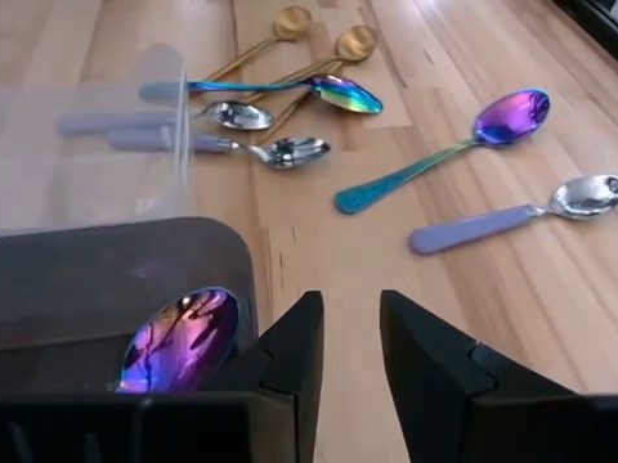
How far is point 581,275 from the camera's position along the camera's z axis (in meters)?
0.262

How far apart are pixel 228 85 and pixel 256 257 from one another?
172mm

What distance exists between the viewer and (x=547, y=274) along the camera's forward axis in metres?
0.261

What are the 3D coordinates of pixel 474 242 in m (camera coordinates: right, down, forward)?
(0.109, 0.007, 0.273)

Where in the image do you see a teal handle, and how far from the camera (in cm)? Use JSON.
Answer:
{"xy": [395, 185], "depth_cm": 29.8}

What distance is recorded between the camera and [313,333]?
8.0 centimetres

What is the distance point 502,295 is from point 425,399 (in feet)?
0.648

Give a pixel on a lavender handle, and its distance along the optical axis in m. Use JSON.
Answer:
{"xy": [473, 230], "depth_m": 0.271}

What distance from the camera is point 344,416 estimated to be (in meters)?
0.203

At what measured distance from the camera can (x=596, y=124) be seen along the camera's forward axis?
0.361 meters

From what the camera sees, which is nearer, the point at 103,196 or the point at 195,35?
the point at 103,196

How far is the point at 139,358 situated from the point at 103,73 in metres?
0.290

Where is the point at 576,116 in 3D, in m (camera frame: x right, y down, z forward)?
(0.239, -0.103, 0.366)

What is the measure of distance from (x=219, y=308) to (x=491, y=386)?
0.453 feet

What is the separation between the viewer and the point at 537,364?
22.4 centimetres

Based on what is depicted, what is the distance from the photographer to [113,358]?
0.213 meters

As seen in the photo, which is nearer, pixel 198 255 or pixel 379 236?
pixel 198 255

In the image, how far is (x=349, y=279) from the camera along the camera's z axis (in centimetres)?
25.0

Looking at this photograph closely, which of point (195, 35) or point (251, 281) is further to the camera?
point (195, 35)
